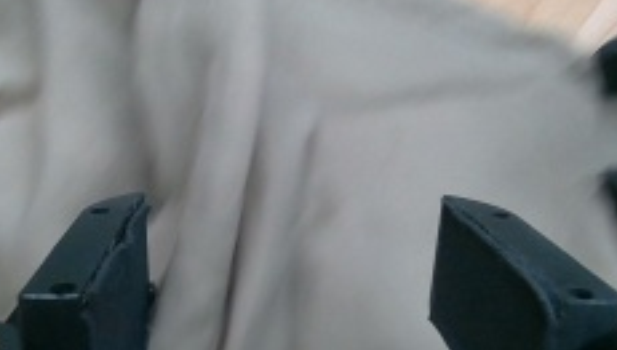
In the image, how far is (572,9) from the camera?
0.290 meters

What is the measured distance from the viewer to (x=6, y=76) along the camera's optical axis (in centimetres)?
19.5

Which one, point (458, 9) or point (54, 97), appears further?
point (458, 9)

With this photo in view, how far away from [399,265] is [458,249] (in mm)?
92

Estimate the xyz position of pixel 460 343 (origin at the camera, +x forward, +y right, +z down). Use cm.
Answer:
(9.5, 2.4, 2.7)

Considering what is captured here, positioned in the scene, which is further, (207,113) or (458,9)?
(458,9)

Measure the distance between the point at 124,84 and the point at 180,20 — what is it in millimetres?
31

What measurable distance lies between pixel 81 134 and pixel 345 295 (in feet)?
0.330

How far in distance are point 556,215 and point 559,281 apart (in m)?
0.147

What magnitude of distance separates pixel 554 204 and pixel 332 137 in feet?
0.268

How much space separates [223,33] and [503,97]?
11.4 centimetres

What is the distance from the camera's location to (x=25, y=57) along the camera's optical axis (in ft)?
0.660

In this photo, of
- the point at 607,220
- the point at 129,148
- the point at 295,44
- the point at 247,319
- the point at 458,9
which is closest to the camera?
the point at 247,319

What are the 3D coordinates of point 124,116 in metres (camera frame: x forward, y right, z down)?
(0.195, -0.064, -0.020)

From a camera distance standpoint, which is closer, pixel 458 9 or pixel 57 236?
pixel 57 236

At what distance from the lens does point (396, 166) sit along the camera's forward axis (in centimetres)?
21.2

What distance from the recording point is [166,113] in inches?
7.59

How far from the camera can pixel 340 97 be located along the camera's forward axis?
225mm

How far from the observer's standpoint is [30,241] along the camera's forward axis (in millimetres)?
163

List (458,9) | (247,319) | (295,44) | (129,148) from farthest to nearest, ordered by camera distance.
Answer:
(458,9) → (295,44) → (129,148) → (247,319)

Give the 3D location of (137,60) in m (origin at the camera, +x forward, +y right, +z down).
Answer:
(0.204, -0.061, -0.041)

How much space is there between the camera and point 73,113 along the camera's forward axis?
0.190m

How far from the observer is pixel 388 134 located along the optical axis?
0.723 feet
